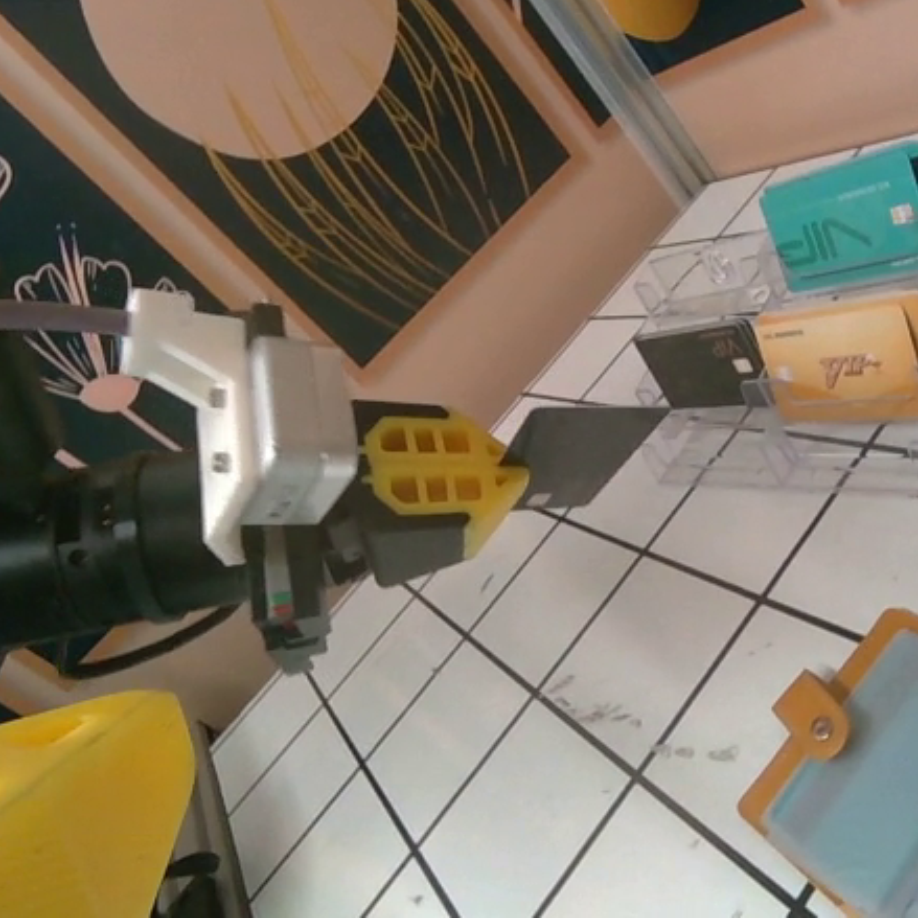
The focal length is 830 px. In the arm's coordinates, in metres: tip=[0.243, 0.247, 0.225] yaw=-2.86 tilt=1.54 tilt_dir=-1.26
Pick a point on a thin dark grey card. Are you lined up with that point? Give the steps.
Thin dark grey card: at (576, 452)
Where the gripper would land, going straight down: below the image
Gap right in the image ≈ -0.057 m
Gap up in the image ≈ 0.210 m
Image right, in the arm's axes = (cos(yaw), sin(yaw)) = (cos(-2.86), sin(-2.86)) = (-0.961, -0.278)
Image up, in the arm's axes = (-sin(yaw), cos(yaw)) = (0.278, -0.961)
Move = gap right × image right + gap up × image up = -0.057 × (-0.961, -0.278) + 0.210 × (0.278, -0.961) = (0.113, -0.186) m
Goal = tip + move = (0.243, 0.247) + (0.113, -0.186) = (0.356, 0.061) m
Distance to move = √(0.113² + (-0.186)²) = 0.218 m
Lined up (within 0.02 m)? 0.218 ≥ 0.02, so no
